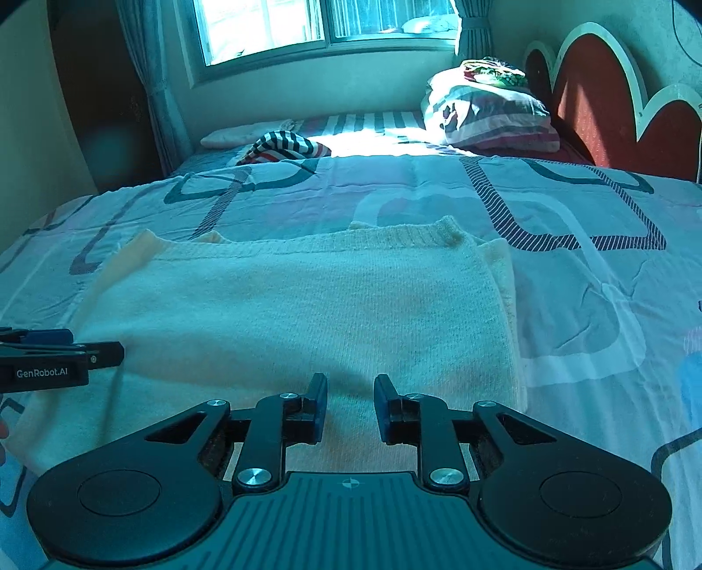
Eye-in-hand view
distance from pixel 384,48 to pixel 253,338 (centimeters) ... 195
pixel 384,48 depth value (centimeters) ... 146
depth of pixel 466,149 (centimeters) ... 114
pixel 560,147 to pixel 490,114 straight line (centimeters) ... 38
